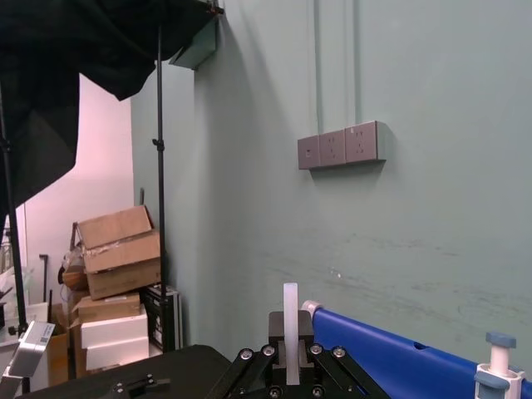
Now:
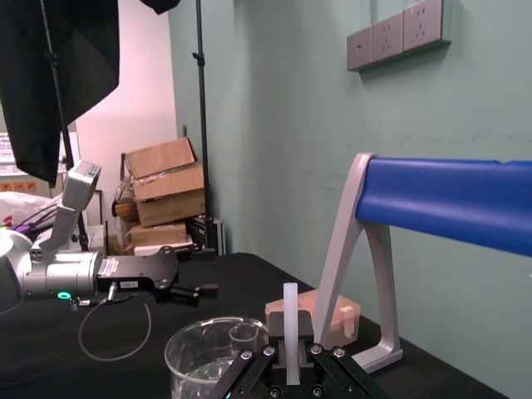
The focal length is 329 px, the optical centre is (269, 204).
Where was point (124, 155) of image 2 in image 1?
[76, 224]
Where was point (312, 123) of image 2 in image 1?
[267, 208]
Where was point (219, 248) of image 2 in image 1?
[174, 321]
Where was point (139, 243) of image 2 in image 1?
[87, 318]
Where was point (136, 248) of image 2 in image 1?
[84, 325]
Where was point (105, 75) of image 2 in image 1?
[61, 156]
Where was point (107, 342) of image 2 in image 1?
out of view
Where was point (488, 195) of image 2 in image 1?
[411, 378]
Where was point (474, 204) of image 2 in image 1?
[401, 383]
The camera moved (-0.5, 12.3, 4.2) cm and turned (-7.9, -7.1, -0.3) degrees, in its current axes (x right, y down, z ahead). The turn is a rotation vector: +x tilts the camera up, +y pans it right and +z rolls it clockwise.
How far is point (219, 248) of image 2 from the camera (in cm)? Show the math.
In image 1: (174, 321)
Lens distortion: small
Without the rotation = (174, 321) rotated by (7.9, 7.1, 0.3) degrees = (219, 269)
Disparity in y = 269 - 248 = 21 px
Pixels from centre = 269 - 204 = 65 px
Depth = (focal length · move down - pixels from centre · move ahead) / disparity = (329 · 12.3 - 65 · 4.2) / 21 = (4046.7 - 273) / 21 = 3773.7 / 21 = 179.7 cm
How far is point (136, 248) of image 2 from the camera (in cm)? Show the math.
In image 1: (84, 325)
Lens distortion: small
Without the rotation = (84, 325) rotated by (7.9, 7.1, 0.3) degrees = (140, 270)
Disparity in y = 270 - 248 = 22 px
Pixels from centre = 270 - 204 = 66 px
Depth = (focal length · move down - pixels from centre · move ahead) / disparity = (329 · 12.3 - 66 · 4.2) / 22 = (4046.7 - 277.2) / 22 = 3769.5 / 22 = 171.3 cm
